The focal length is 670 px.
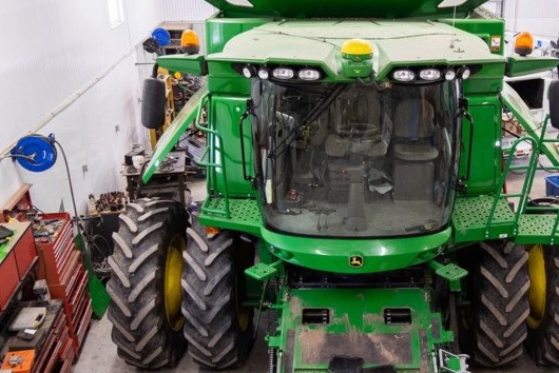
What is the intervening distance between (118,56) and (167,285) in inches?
287

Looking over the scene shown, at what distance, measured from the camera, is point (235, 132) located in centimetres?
604

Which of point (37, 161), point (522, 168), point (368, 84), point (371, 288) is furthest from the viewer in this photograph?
point (522, 168)

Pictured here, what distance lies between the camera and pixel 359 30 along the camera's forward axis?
18.0 feet

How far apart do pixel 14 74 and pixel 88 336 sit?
292 centimetres

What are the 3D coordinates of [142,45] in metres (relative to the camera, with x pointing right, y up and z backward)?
(-2.84, 2.95, -14.71)

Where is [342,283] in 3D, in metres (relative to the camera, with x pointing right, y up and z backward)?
(0.52, -0.81, -5.50)

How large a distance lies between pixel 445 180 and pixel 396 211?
1.43 ft

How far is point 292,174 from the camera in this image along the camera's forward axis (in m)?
5.09

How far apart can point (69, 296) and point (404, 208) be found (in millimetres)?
3823

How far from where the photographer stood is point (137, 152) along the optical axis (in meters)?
11.9

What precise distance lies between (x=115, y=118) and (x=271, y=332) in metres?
6.05

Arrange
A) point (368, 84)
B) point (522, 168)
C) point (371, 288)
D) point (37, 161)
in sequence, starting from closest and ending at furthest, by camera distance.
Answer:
point (368, 84)
point (371, 288)
point (37, 161)
point (522, 168)

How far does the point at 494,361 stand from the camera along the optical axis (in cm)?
597

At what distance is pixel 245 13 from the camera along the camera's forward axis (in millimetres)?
6690

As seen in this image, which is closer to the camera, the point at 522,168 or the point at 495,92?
the point at 495,92

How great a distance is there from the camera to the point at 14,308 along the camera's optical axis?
6346mm

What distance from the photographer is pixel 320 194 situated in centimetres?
504

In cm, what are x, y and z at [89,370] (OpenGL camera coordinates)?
(-189, -185, -688)

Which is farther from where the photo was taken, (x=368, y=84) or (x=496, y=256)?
(x=496, y=256)

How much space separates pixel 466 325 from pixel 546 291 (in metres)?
0.86

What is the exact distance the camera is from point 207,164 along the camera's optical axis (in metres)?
5.65
